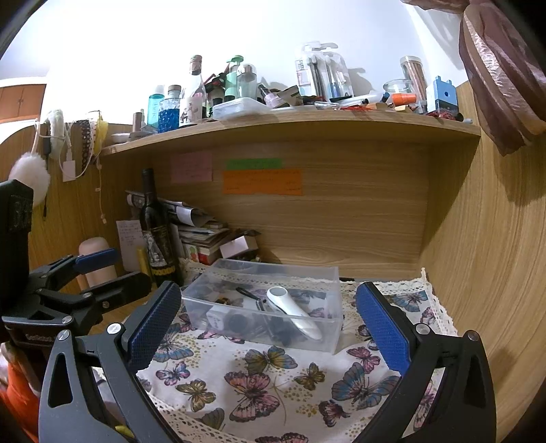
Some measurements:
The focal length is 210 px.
**Compute the depth of the spot at pixel (331, 135) in camera coordinates. Report lengths in centimetres.**
37.2 centimeters

**which one closer to camera, the spot at pixel (129, 263) or the spot at pixel (350, 130)?**
the spot at pixel (350, 130)

**Say the depth of the spot at pixel (192, 303). Report lengths in centimetres.**
31.2 centimeters

**If I'm looking through this camera, how far away is the spot at pixel (103, 168)? Report lengths in centimetres.**
40.3 centimeters

